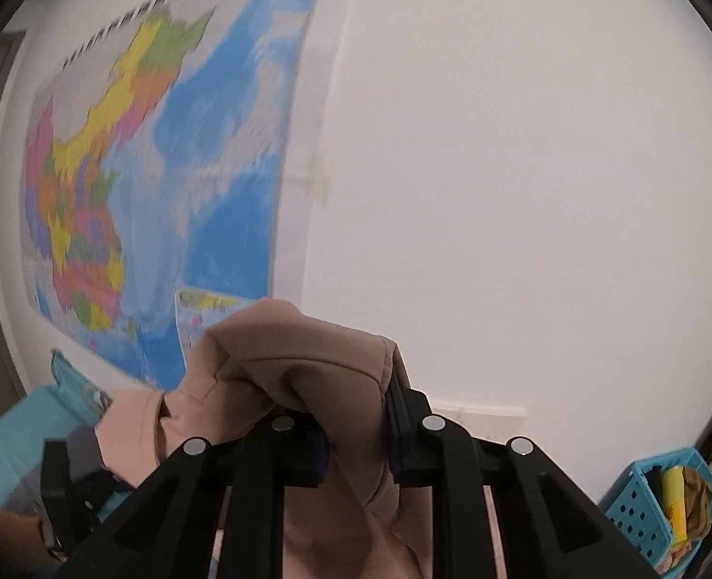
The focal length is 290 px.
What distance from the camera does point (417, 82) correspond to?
20.4 centimetres

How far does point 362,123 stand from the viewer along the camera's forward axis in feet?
0.726

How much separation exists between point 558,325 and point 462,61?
0.268m

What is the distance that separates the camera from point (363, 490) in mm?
80

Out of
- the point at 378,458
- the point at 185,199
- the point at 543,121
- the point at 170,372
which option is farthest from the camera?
the point at 170,372

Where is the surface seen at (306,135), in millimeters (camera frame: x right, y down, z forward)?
(-44, -136, 231)

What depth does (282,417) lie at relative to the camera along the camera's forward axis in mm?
80

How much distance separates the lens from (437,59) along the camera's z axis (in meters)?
0.194

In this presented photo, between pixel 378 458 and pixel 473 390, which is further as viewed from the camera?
pixel 473 390

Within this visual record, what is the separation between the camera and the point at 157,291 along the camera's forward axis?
29.8cm

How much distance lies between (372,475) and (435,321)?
190mm

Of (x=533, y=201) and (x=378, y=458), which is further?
(x=533, y=201)

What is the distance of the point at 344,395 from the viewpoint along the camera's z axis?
0.267ft

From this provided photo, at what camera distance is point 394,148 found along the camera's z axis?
8.77 inches

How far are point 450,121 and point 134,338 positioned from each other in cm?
47.1

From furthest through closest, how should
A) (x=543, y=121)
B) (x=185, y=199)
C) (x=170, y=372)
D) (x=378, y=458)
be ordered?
(x=170, y=372), (x=185, y=199), (x=543, y=121), (x=378, y=458)

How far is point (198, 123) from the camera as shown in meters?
0.240

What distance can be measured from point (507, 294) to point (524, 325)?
0.039m

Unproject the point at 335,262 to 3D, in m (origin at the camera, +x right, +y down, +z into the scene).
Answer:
(-0.018, -0.023, 0.255)

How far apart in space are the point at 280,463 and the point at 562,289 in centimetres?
27.6

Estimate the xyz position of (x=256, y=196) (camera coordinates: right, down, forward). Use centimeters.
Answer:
(-9.3, -8.7, 25.2)

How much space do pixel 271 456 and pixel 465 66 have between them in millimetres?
298

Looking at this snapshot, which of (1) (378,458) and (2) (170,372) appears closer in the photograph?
(1) (378,458)
